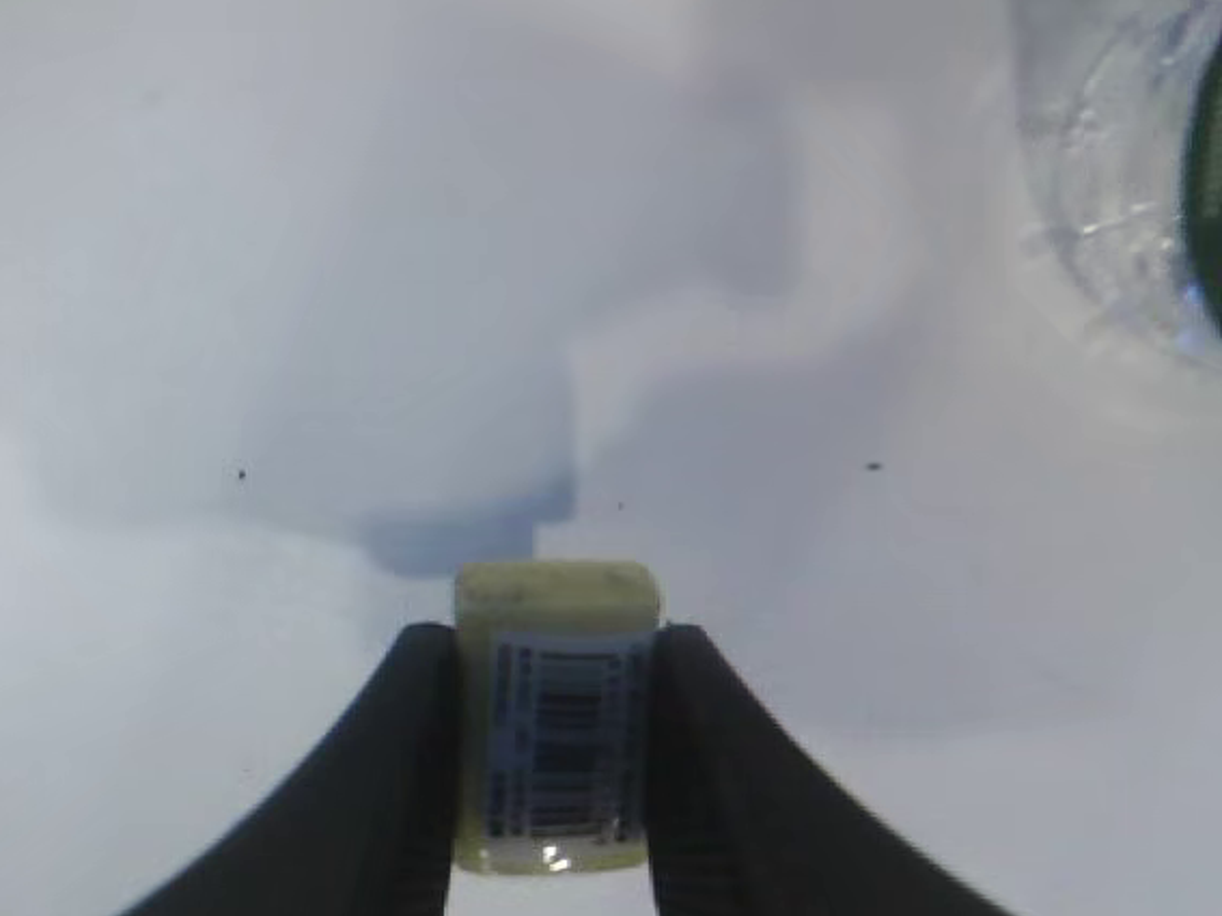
In the real world, how wide is the eraser (centimetres)? Answer in JSON.
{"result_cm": 1.9}

what length is the eraser
I need it in centimetres. Answer in JSON.
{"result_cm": 3.3}

Give me the depth of the eraser. I need it in centimetres. Answer in JSON.
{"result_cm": 10.8}

